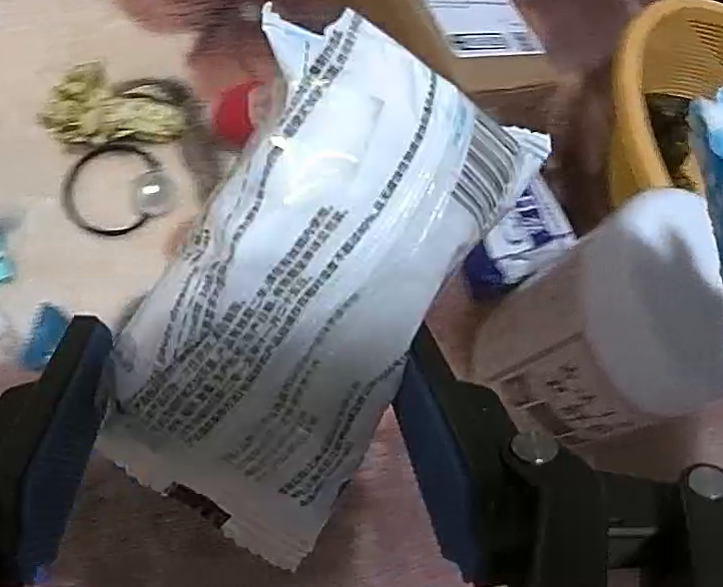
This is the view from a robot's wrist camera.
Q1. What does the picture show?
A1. A gripper holds a white plastic pack printed with dark text above a cluttered surface with hair ties, a white container, a yellow basket and other small items.

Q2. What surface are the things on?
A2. A brownish-red and pale wood-coloured surface.

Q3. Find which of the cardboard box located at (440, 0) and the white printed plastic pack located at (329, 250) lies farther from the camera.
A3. cardboard box

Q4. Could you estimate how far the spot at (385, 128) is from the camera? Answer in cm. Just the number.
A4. 9.5

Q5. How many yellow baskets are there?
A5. Just one.

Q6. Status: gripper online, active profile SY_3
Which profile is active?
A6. The active profile is SY_3.

